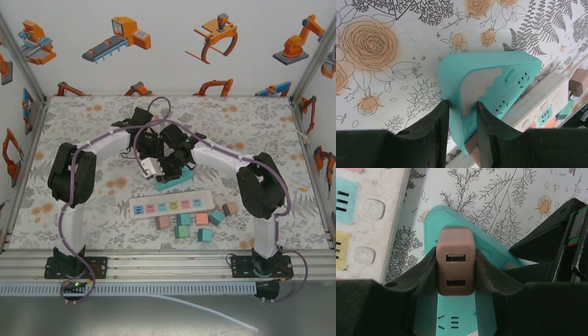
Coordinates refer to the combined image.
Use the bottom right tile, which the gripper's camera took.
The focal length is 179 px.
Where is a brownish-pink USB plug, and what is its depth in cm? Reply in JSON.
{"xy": [455, 266], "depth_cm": 11.9}
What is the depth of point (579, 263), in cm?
8.4
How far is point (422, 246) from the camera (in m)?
0.192
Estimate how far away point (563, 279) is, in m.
0.090
